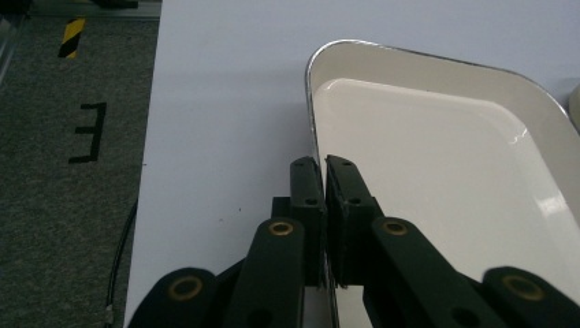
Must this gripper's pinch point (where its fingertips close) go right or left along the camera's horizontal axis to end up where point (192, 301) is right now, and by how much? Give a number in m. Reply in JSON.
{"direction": "left", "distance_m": 0.027}

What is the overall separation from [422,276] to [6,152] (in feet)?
3.51

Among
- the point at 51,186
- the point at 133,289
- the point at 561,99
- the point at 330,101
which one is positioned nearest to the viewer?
the point at 133,289

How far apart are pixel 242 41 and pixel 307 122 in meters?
0.07

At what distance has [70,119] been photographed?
848 millimetres

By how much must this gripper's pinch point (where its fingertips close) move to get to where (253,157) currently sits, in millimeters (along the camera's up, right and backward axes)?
(10, -27, -29)

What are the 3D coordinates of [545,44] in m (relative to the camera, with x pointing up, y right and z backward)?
(0.087, 0.184, -0.214)

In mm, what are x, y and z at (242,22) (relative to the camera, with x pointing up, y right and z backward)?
(89, -30, -186)

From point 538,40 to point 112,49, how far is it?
113.1 cm

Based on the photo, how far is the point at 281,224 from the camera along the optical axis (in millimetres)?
74

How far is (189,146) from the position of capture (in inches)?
5.54

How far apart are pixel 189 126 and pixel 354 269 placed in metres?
0.11

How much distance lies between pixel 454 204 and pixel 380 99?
2.65 inches

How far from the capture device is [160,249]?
118 millimetres

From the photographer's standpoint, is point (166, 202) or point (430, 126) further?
point (430, 126)

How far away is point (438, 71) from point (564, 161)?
8.0cm

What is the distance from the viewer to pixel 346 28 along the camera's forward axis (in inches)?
7.70

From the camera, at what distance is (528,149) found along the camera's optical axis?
0.16m

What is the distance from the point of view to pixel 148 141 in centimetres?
13.9

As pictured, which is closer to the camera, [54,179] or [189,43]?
[189,43]

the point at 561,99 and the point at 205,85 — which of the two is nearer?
the point at 205,85

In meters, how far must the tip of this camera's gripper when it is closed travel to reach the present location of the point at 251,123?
0.06

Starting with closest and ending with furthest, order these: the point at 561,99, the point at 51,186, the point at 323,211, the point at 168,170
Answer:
the point at 323,211
the point at 168,170
the point at 561,99
the point at 51,186

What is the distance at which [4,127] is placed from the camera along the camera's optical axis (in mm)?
817

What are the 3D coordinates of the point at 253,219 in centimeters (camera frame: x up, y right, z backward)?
(-2.4, -1.6, -12.8)

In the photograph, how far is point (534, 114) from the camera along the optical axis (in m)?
0.17

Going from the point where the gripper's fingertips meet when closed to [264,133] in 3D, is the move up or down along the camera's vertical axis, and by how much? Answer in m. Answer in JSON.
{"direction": "up", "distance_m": 0.023}
